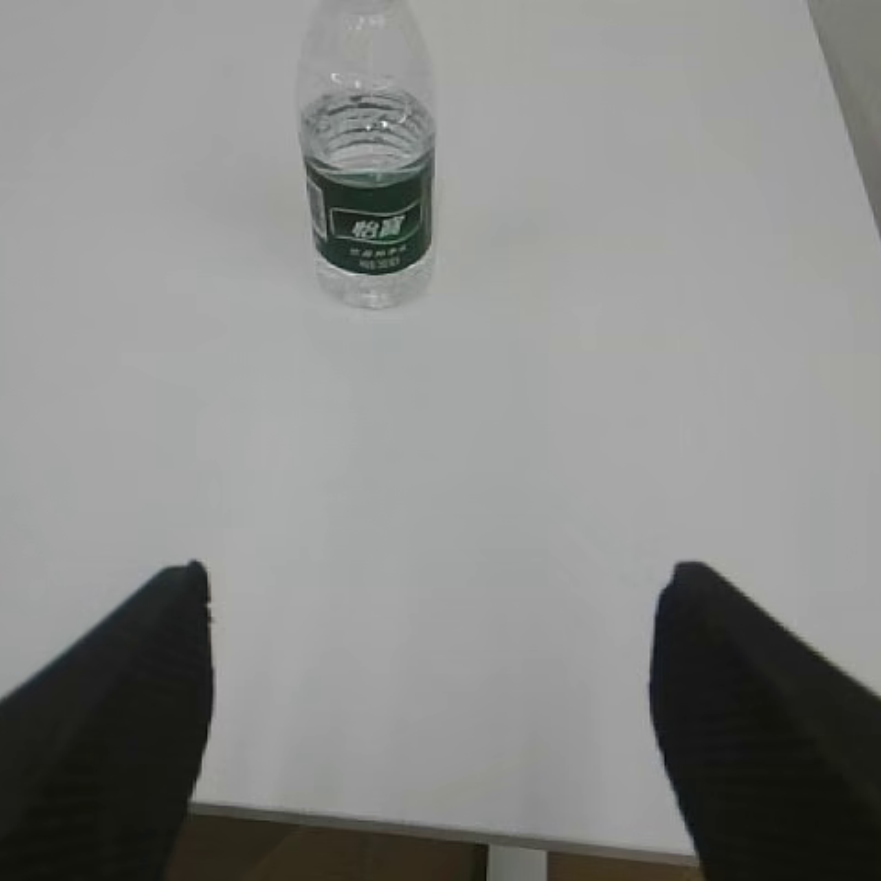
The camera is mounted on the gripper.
How far to the left or right of where the gripper is pointing is the bottle at x=364, y=81 in cm? Answer: left 2.0cm
Is the bottle at x=364, y=81 higher or lower than the gripper's aim point in the wrist camera, and by what distance in cm? Answer: up 4.1cm
